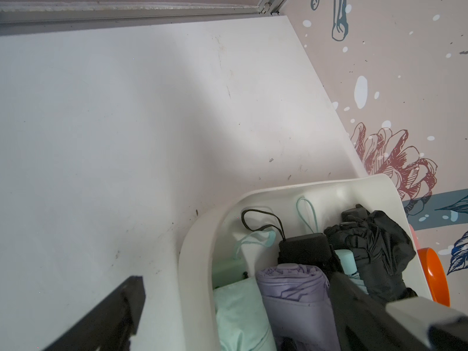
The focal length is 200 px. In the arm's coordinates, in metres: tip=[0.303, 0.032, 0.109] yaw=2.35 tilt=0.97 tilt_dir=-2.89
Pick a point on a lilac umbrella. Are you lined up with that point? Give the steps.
Lilac umbrella: pixel (292, 292)
Where the gripper would land if lowered straight down: (210, 276)
Error right in the image ≈ 0.101 m
Error up in the image ≈ -0.023 m
Image right, in the arm's axes = (cos(yaw), sin(yaw)) = (cos(2.35), sin(2.35)) = (-0.703, 0.711)
Image up, in the arm's axes = (-sin(yaw), cos(yaw)) = (-0.711, -0.703)
Move = error right · image right + error up · image up = 0.101 · (-0.703, 0.711) + (-0.023) · (-0.711, -0.703) = (-0.055, 0.088) m
Target = tip + move = (0.303, 0.032) + (-0.055, 0.088) = (0.248, 0.120) m
Length of the move = √((-0.055)² + 0.088²) = 0.104 m
Lined up (within 0.02 m)? 0.104 ≥ 0.02, so no
